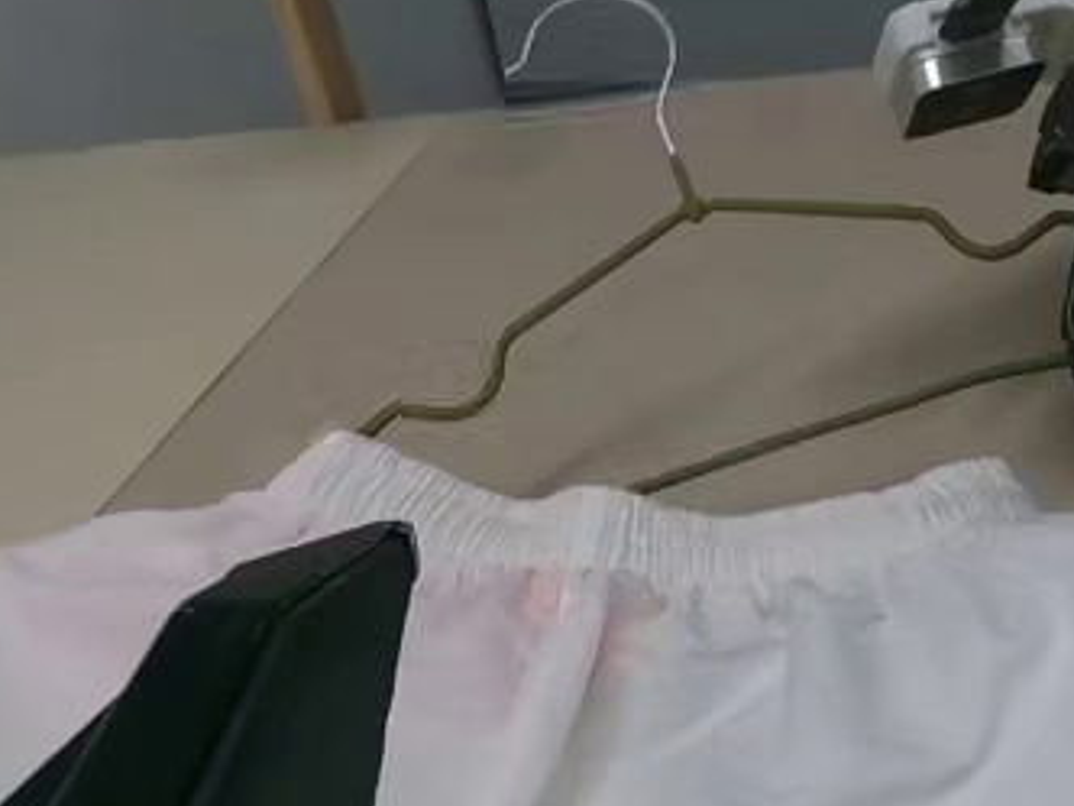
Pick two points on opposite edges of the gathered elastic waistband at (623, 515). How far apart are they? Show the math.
True size ~ 20.4 cm
Edge pixels: (295, 502), (964, 529)
Apparent size = sqrt((964 - 295)**2 + (529 - 502)**2) = 670 px
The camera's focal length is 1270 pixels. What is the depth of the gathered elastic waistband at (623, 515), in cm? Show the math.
Depth = focal length * true size / apparent size = 1270 * 20.4 / 670 = 38.7 cm
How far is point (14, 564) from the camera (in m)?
0.365
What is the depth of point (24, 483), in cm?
48.9
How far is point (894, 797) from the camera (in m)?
0.288
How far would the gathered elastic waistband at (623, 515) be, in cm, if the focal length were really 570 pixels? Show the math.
Depth = focal length * true size / apparent size = 570 * 20.4 / 670 = 17.4 cm
